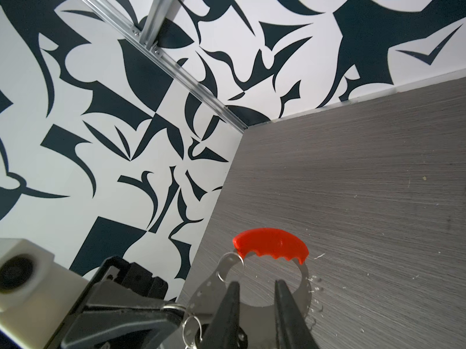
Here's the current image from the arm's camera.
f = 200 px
my fingertips and the orange-red grip: how far apart? Reply in plain English.
Answer:
0.099 metres from the fingertips.
